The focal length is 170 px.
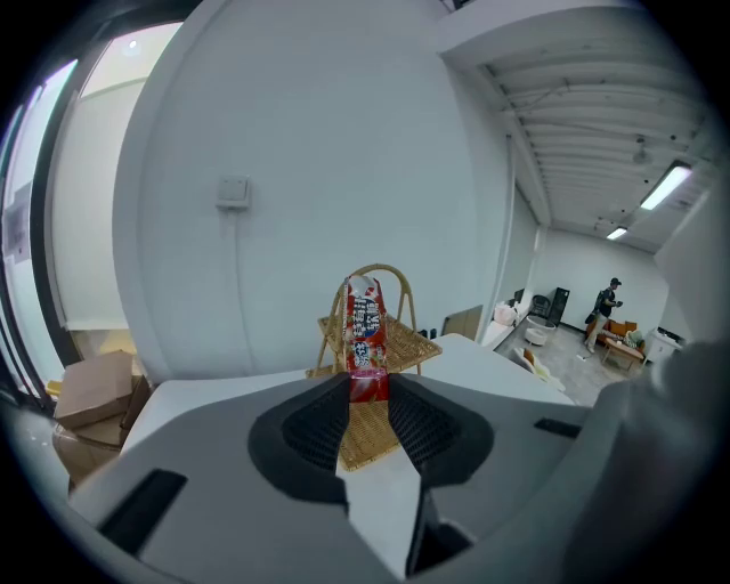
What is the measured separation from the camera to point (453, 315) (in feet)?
3.536

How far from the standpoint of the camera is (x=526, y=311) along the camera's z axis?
127.00 inches

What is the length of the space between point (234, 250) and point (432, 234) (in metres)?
0.791

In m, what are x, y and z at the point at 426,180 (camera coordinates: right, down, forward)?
(0.258, -0.482, 0.669)

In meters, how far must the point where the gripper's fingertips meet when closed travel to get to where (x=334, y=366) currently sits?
0.157

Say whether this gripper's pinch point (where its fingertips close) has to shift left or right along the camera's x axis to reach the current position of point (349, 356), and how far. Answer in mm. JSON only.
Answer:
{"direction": "left", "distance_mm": 21}

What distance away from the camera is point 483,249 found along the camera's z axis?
1120 millimetres

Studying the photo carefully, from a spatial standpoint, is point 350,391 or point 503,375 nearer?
point 350,391

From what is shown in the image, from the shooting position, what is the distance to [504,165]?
1.117 metres

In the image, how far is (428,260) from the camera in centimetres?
80.3

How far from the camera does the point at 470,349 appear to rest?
25.04 inches

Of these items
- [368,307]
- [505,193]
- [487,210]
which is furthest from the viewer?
[505,193]

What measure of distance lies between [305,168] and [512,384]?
3.088 ft

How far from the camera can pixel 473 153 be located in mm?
820

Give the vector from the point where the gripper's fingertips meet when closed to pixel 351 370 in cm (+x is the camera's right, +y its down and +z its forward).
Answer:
(-1.9, 0.3, 0.2)

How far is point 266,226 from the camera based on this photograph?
420 millimetres

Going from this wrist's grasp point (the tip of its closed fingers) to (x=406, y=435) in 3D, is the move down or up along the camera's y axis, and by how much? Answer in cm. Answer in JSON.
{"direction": "down", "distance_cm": 3.6}

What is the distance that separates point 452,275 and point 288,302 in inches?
34.61

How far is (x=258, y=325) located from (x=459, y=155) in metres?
1.236

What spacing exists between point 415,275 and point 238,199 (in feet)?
2.356

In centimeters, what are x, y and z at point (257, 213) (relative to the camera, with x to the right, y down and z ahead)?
(-30.0, -20.5, 39.8)

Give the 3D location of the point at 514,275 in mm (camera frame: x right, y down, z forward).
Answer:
(2546, -240, 2444)

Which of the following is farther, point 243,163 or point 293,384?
point 243,163

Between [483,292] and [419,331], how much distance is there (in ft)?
2.736

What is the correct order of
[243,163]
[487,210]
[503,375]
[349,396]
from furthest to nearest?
[487,210]
[503,375]
[243,163]
[349,396]

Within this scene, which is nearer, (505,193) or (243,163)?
(243,163)

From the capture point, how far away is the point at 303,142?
1.291 feet
